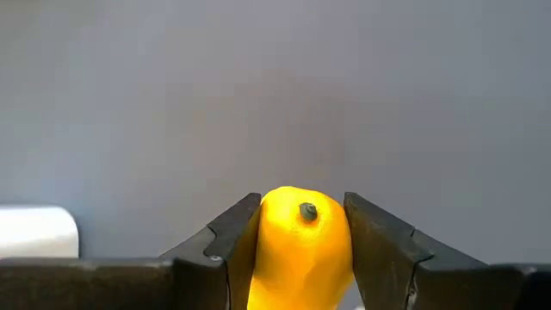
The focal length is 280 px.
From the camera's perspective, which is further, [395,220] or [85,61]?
[85,61]

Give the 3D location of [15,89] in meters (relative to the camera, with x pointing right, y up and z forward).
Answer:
(-0.247, 0.065, 0.260)

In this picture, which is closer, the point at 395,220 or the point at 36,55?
the point at 395,220

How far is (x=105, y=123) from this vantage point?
0.25 m

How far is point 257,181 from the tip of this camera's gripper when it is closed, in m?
0.12

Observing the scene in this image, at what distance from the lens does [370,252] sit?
3.18 inches

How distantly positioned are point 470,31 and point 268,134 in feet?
0.54

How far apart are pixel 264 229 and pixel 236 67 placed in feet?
0.55

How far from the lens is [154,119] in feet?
0.78

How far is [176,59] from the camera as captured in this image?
233mm

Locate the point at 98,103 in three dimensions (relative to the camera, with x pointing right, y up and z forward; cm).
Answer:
(-16.0, 4.9, 24.6)

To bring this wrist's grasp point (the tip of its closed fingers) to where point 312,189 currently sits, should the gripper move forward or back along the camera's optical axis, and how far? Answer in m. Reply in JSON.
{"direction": "forward", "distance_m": 0.109}

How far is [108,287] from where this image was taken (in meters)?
0.04

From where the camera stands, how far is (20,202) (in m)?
0.26

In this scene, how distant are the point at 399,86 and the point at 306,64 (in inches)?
2.84

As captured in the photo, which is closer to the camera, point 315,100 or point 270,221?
point 270,221

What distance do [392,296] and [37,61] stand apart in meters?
0.34

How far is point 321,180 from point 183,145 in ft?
0.39

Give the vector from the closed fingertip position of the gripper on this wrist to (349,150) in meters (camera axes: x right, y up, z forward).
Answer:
(0.045, 0.026, 0.104)

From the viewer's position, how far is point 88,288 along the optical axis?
0.116 ft

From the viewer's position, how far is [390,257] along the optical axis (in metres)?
0.07

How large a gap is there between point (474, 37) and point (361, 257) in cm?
19.7

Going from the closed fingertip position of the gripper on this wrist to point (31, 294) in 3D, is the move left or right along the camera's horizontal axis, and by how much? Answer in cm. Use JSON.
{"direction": "left", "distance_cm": 4.2}

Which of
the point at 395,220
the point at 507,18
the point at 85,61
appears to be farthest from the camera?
the point at 85,61

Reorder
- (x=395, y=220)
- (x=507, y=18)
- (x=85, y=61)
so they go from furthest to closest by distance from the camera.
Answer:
(x=85, y=61), (x=507, y=18), (x=395, y=220)

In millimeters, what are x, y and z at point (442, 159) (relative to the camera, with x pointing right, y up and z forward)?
(121, -1, 203)

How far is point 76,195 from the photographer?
0.25 m
